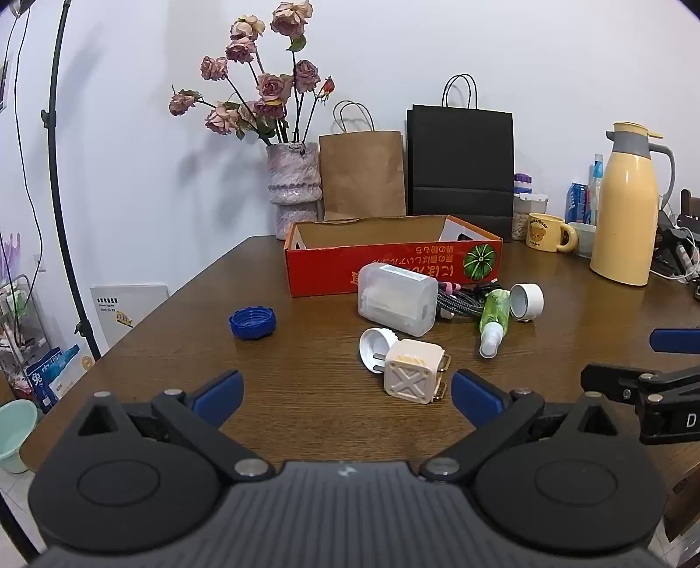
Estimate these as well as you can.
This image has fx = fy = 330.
Width-wise, the blue lid at column 251, row 322 comes in at 2.1 in.
As for the brown paper bag at column 361, row 164 and the green spray bottle, the farther away is the brown paper bag.
Measured from the camera, the closer of the white cap at column 492, row 336 and the black bag at column 460, row 150 is the white cap.
